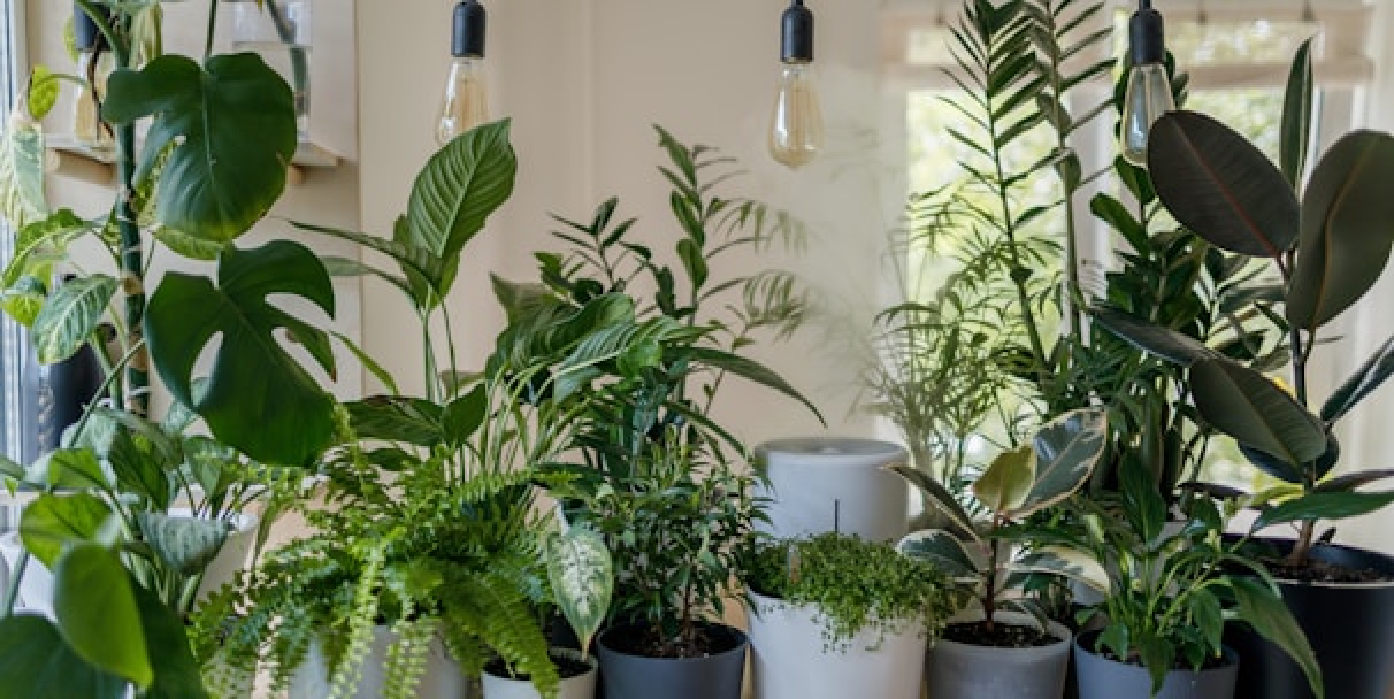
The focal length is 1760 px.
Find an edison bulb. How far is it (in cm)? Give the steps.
Pixel: (797, 118)
Opposite edges: (794, 166), (799, 63)
Span in pixels = sqrt((799 - 794)^2 + (166 - 63)^2) = 103 px
Actual span ≈ 12.4 cm
Depth = focal length * actual span / span in pixels = 1760 * 12.4 / 103 = 211.9 cm
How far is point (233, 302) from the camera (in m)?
1.506
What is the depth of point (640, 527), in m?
1.663
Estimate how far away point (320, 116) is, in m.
2.417
